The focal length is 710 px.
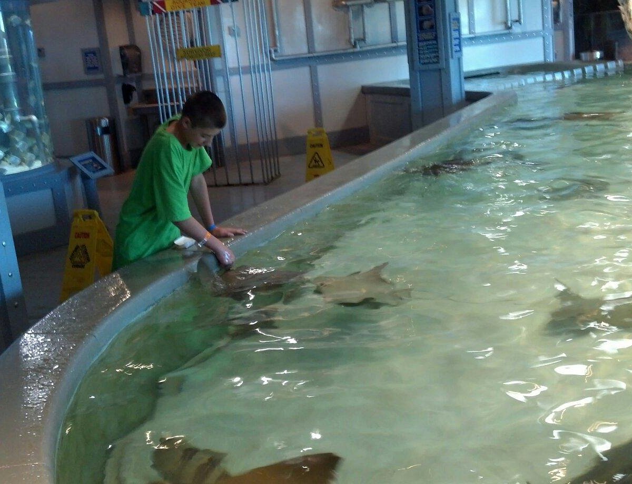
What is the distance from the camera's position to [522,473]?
74.3 inches

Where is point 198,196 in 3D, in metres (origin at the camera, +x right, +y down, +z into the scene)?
(-0.68, -0.27, 4.15)

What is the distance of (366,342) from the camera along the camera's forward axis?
2.77 m

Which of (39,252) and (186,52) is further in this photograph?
(186,52)

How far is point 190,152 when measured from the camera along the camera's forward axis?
364 centimetres

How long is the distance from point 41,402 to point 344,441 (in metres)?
0.90

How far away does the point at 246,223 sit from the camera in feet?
13.7

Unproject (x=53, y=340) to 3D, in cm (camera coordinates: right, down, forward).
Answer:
(-93, 35, 254)

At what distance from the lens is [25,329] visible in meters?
3.37

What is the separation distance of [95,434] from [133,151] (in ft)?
34.4

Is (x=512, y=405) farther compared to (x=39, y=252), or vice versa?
(x=39, y=252)

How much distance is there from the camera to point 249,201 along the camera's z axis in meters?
8.52

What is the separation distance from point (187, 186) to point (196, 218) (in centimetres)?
378

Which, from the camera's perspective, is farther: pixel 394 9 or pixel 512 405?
pixel 394 9

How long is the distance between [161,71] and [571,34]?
10.1m

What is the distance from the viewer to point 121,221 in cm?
379

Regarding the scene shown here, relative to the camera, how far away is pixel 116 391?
8.21 ft

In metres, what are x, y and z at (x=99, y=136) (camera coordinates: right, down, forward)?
(-3.48, -1.70, 11.46)

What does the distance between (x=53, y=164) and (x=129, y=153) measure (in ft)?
16.2

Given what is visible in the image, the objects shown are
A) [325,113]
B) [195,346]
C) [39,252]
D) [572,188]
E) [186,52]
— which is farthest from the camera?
[325,113]

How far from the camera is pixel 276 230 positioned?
13.9ft

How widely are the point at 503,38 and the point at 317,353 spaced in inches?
512

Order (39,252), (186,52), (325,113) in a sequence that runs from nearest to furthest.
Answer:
(39,252) < (186,52) < (325,113)
